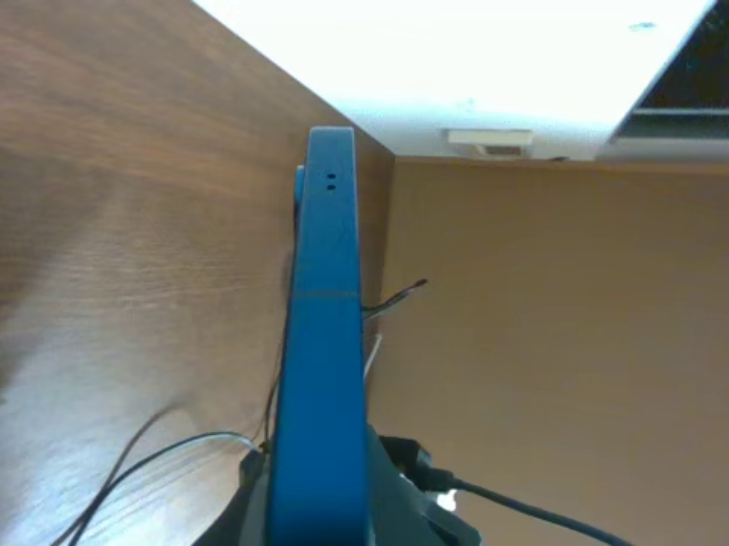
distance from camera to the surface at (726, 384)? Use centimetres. 80.7 centimetres from the camera.
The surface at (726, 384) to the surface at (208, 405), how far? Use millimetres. roughly 799 millimetres
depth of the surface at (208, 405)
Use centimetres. Roughly 47.8 centimetres from the viewpoint.
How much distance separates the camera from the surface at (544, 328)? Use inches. Looks like 35.3 inches.
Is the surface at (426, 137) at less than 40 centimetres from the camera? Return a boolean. false
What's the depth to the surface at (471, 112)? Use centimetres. The depth is 65.2 centimetres.
